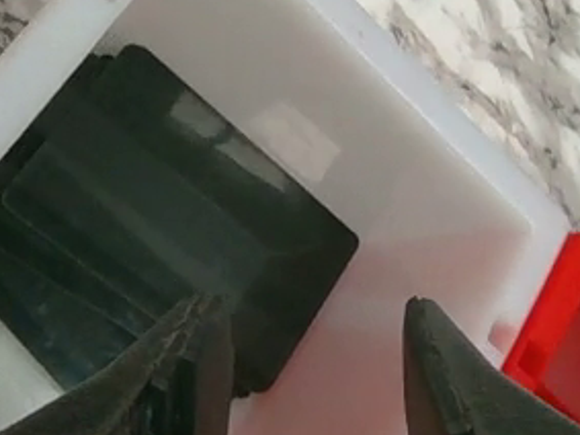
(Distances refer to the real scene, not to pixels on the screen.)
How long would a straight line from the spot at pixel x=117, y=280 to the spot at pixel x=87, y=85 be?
approx 4.9 cm
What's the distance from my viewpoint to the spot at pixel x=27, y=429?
The depth is 9.2 cm.
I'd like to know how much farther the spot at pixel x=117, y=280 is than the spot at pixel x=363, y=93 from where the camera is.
3.3 cm farther.
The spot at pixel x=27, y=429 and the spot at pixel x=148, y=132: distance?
I'd say 14.6 cm.
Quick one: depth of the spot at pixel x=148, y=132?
It's roughly 23.1 cm from the lens.
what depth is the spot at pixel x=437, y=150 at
About 19.6 cm from the camera.
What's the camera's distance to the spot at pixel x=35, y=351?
It's about 21.9 cm away.
